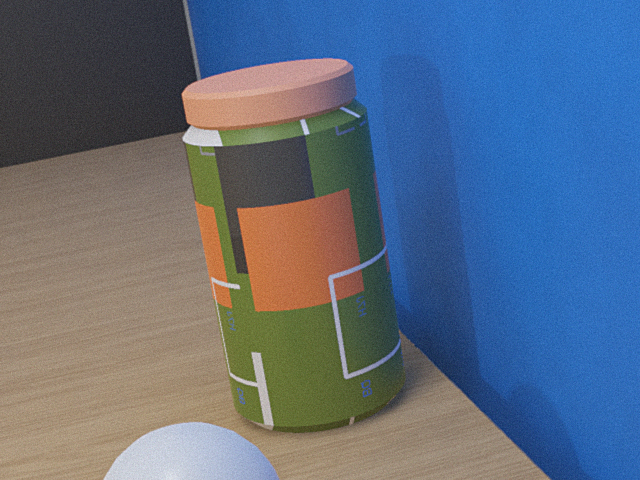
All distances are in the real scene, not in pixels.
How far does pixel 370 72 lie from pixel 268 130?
0.539 ft

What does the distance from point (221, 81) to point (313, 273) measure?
0.09 meters

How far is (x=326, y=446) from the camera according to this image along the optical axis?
477 mm

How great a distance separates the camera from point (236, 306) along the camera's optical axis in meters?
0.48

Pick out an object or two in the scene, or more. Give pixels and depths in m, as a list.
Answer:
- jar [294,243]: 0.462 m

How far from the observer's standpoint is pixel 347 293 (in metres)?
0.47

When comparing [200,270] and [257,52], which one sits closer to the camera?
[200,270]

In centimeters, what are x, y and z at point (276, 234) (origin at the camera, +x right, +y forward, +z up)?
(-1.7, 46.1, 0.2)

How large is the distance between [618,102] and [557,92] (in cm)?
4.2

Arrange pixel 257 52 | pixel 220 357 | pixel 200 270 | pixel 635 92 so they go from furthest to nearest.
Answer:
pixel 257 52
pixel 200 270
pixel 220 357
pixel 635 92

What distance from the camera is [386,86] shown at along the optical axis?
1.909 ft

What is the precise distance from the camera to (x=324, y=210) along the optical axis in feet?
1.51

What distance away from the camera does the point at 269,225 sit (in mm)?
461

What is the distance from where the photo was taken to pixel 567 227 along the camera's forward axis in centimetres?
40.6

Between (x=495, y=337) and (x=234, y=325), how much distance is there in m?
0.11

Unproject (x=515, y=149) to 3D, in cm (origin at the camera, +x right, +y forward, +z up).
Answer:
(7.3, 43.6, 3.4)

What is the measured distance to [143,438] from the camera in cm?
36.9

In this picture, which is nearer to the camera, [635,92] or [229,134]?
[635,92]
